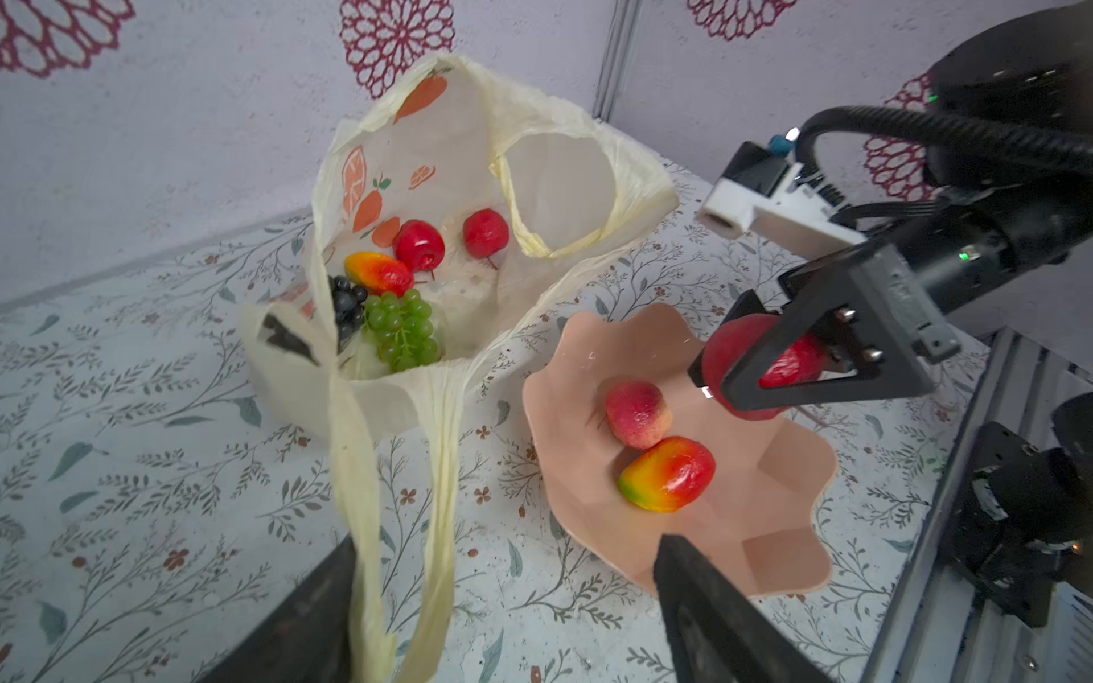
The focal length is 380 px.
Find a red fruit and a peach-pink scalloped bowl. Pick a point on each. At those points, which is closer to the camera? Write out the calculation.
Red fruit: at (419, 243), depth ~ 43.5 cm
Peach-pink scalloped bowl: at (746, 522), depth ~ 30.8 cm
Compare the depths: 30.8 < 43.5
Answer: peach-pink scalloped bowl
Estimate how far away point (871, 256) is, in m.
0.17
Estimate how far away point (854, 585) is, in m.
0.32
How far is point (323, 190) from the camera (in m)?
0.20
